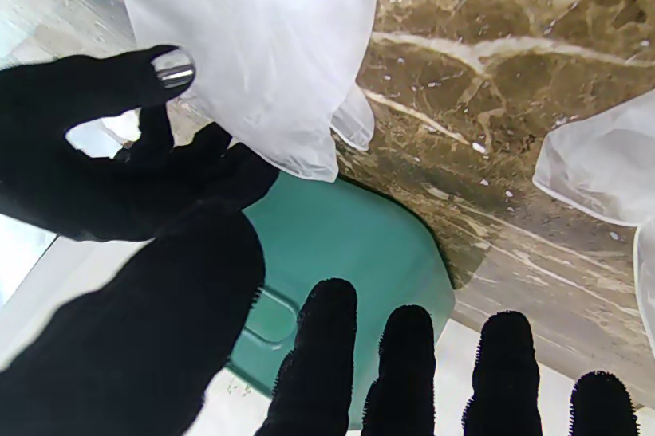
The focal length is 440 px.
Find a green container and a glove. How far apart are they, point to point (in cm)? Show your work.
Green container: pixel (337, 233), depth ≈ 28.7 cm
Glove: pixel (1, 163), depth ≈ 17.6 cm
Difference in the image plane ≈ 13.3 cm
Depth difference = 28.7 − 17.6 = 11.1 cm
Distance = √(difference in the image plane² + depth difference²) = √(13.3² + 11.1²) = 17.3 cm
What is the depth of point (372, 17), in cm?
14.4
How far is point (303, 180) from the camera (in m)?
0.31
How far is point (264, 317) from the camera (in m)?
0.27
